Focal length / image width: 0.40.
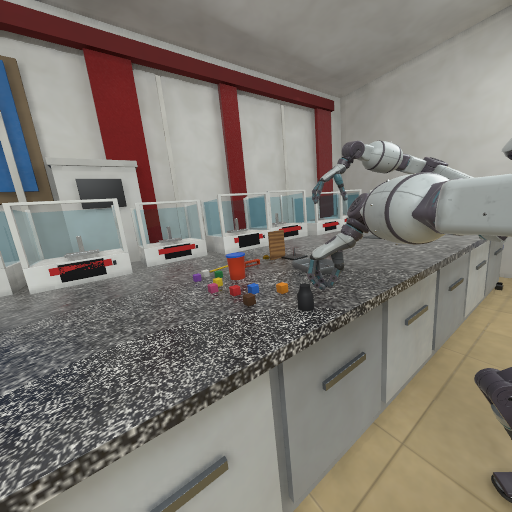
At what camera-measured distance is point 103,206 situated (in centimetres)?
211.9

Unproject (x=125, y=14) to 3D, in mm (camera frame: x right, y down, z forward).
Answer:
(-1277, -2362, 2154)

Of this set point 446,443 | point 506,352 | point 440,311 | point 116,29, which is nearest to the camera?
point 446,443

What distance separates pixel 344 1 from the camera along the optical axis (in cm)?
224.6

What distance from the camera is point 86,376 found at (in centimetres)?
47.2

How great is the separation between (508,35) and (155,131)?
4.233 m

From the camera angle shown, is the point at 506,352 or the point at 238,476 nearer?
the point at 238,476

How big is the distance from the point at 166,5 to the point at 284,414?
336.2 centimetres

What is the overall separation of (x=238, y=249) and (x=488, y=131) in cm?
359.9

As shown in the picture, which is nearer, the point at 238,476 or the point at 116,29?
the point at 238,476

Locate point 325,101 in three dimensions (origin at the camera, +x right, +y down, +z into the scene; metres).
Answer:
(1.204, -2.677, 3.816)

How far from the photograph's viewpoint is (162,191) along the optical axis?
268.7 cm

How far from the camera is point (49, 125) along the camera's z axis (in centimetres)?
207.7

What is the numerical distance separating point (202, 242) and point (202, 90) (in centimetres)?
228.5

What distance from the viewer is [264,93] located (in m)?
3.160

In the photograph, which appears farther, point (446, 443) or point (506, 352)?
point (506, 352)

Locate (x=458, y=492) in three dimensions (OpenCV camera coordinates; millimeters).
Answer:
(807, 943, 878)

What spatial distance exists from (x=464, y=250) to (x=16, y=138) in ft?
11.360

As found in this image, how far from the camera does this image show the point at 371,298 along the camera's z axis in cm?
71.4

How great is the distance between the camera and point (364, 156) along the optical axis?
107.1 cm

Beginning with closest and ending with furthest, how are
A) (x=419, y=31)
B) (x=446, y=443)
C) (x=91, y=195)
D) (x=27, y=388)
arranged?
1. (x=27, y=388)
2. (x=446, y=443)
3. (x=91, y=195)
4. (x=419, y=31)

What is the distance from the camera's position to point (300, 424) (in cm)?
75.5

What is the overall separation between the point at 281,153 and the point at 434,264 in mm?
3182
